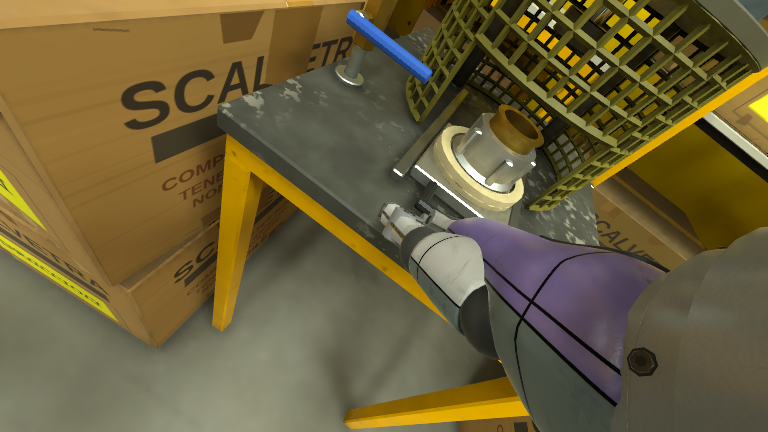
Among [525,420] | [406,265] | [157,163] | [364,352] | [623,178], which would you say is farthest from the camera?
[623,178]

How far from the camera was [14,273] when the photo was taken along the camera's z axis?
57.9cm

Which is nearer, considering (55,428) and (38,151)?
(38,151)

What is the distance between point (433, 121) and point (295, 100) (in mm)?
181

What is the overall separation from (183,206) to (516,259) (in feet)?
1.378

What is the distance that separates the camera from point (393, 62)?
1.401ft

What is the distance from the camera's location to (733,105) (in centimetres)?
58.8

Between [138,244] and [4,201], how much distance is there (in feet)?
0.593

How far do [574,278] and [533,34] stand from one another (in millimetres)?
255

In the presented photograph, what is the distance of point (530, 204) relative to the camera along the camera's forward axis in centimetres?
35.1

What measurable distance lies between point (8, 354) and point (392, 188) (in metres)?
0.766

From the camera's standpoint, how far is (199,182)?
371 mm

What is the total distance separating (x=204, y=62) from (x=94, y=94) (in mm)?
87

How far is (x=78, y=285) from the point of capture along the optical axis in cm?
48.9

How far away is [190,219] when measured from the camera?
0.412m

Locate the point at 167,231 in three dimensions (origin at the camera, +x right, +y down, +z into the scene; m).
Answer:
(-0.285, 0.020, 0.385)

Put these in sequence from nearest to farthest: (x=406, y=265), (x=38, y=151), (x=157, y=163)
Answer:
(x=406, y=265) < (x=38, y=151) < (x=157, y=163)

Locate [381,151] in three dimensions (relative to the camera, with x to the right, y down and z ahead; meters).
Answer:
(-0.003, -0.065, 0.295)

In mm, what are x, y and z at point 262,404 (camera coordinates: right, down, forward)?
(-265, 411, 638)

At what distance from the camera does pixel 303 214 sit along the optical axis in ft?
3.143

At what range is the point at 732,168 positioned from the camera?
149.2 centimetres

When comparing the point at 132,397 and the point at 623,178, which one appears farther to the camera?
the point at 623,178

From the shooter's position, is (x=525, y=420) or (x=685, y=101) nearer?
(x=685, y=101)
